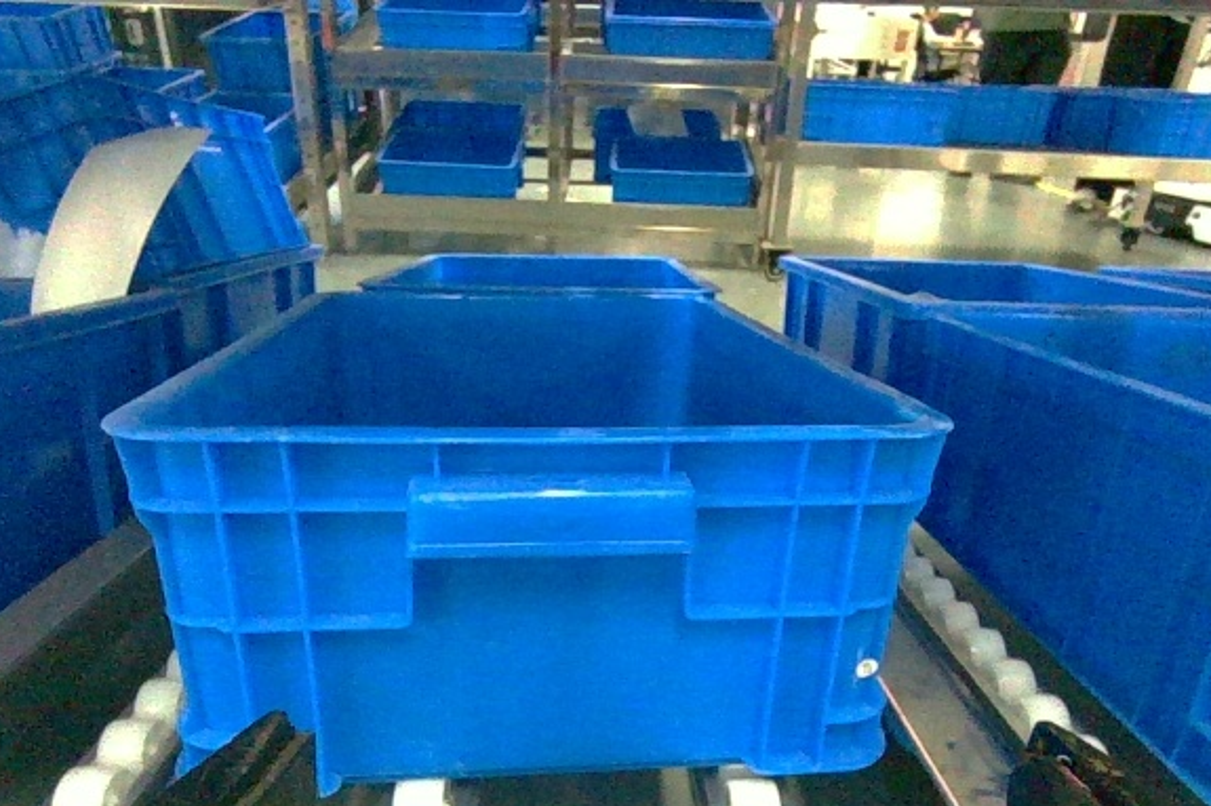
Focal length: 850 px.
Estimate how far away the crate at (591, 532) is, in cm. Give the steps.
Physical span ≈ 28.8 cm
Edges: (159, 550), (911, 519)
Span in the image = √((911 - 159)² + (550 - 519)²) = 753 px
Depth = focal length × physical span / span in the image = 850 × 28.8 / 753 = 32.5 cm
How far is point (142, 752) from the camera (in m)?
0.40
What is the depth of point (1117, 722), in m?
0.42
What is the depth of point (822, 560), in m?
0.34
